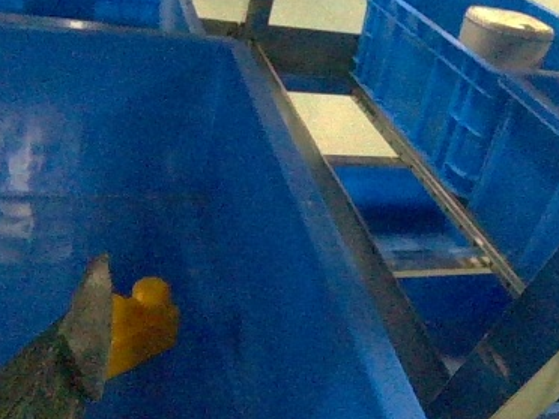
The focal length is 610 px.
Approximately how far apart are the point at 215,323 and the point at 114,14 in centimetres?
61.1

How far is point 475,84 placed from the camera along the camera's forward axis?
690 mm

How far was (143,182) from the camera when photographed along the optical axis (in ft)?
1.96

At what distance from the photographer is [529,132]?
593 mm

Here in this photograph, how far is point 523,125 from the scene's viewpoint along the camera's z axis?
0.60 meters

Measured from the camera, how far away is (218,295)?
511 mm

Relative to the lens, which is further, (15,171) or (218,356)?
(15,171)

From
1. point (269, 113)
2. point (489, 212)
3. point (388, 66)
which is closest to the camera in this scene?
point (269, 113)

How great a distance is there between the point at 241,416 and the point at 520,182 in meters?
0.37

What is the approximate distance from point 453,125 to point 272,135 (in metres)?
0.40

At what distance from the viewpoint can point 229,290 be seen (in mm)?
496

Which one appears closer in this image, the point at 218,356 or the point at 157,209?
the point at 218,356

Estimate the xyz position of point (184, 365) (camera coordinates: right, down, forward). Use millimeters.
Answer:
(-71, 116, 455)

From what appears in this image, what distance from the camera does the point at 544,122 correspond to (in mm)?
551

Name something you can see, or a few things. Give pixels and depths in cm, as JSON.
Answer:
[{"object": "yellow block", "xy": [140, 325], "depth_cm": 42.8}]

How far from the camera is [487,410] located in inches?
13.69

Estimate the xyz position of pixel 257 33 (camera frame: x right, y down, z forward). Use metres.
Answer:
(-0.035, -0.283, 0.970)

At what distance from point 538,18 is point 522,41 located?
0.454ft
